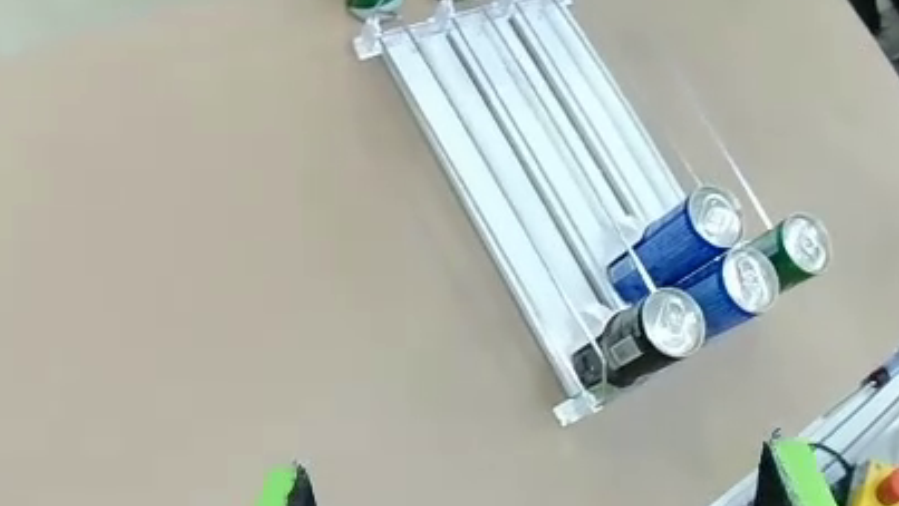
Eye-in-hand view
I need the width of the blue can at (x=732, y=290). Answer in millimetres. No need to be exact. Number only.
46

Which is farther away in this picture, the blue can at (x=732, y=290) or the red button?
red button

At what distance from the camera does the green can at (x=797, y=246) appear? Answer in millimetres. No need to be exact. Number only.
605

